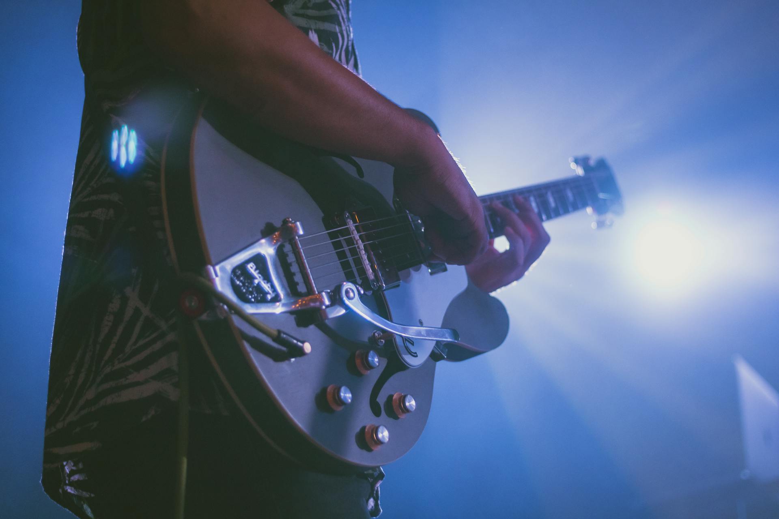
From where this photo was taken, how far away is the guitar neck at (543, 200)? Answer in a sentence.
The guitar neck at (543, 200) appears at a camera distance of 1013mm.

